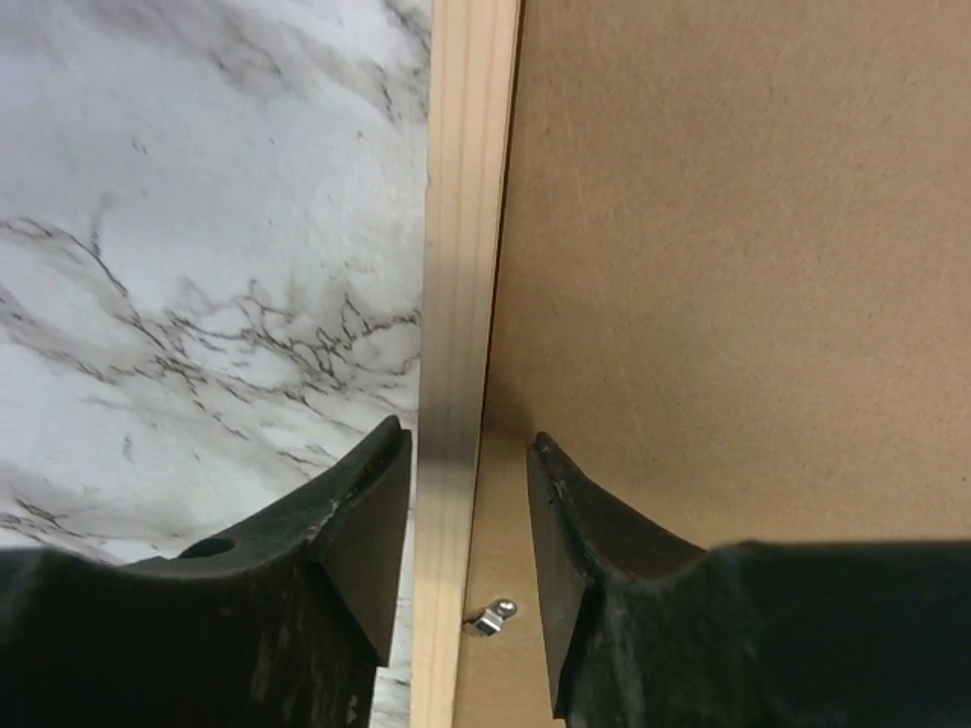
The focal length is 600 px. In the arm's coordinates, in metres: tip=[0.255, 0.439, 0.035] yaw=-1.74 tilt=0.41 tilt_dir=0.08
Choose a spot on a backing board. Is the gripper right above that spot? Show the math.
Backing board: at (729, 228)
Going straight down, the gripper lands at: (467, 445)
Gap right in the picture ≈ 0.058 m
Gap up in the picture ≈ 0.053 m
Picture right, in the arm's axes = (cos(yaw), sin(yaw)) = (cos(-1.74), sin(-1.74)) = (-0.168, -0.986)
Picture up, in the arm's axes = (-sin(yaw), cos(yaw)) = (0.986, -0.168)
Move = gap right × picture right + gap up × picture up = 0.058 × (-0.168, -0.986) + 0.053 × (0.986, -0.168) = (0.043, -0.066) m
New position = tip + move = (0.255, 0.439) + (0.043, -0.066) = (0.298, 0.373) m
Distance to move = √(0.043² + (-0.066)²) = 0.079 m
Lined up (within 0.02 m)? 0.079 ≥ 0.02, so no
